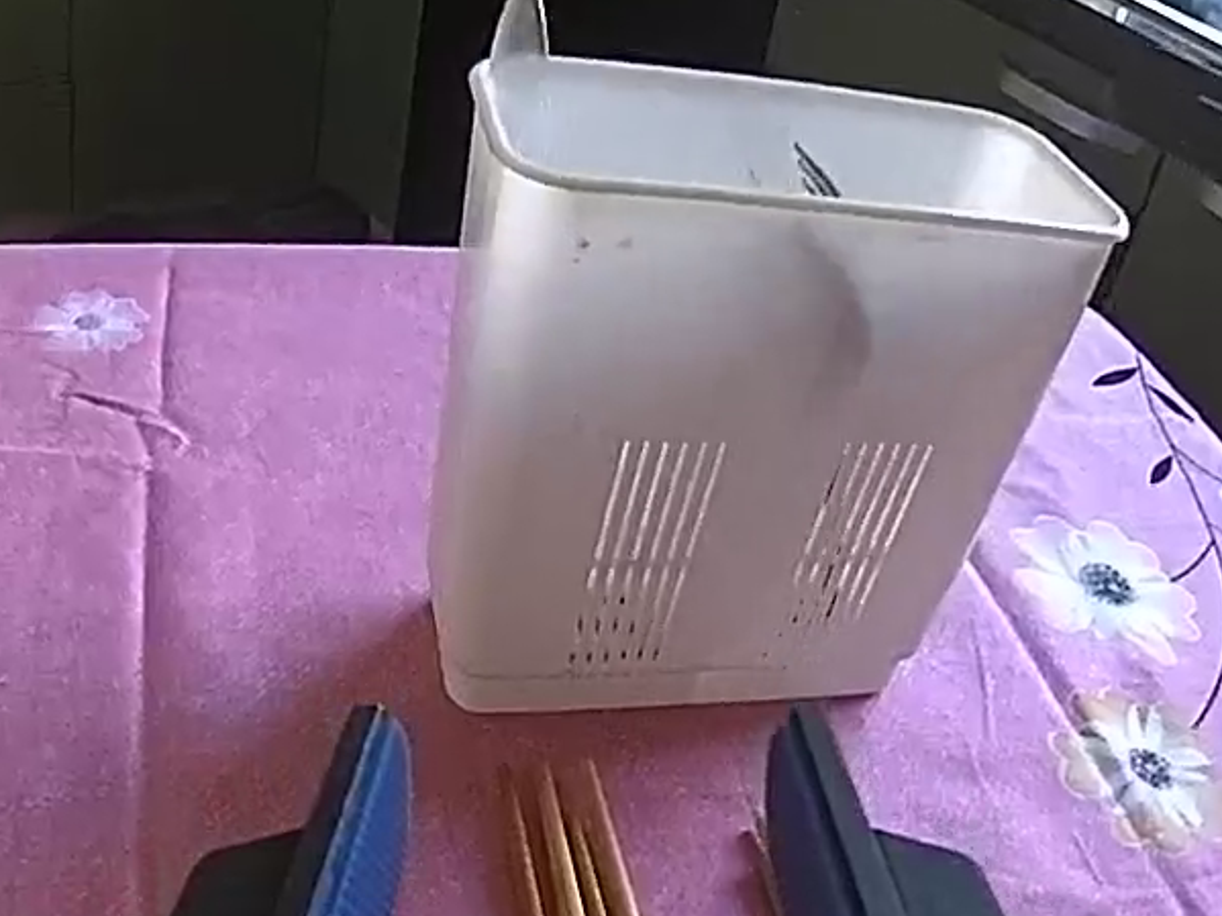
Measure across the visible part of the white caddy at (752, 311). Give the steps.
Real span ≈ 16.5 cm
Edges: (638, 708), (818, 86)
Span in the image = √((818 − 638)² + (708 − 86)²) = 648 px
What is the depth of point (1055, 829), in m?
0.320
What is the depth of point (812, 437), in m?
0.276
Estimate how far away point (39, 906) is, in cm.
25.0
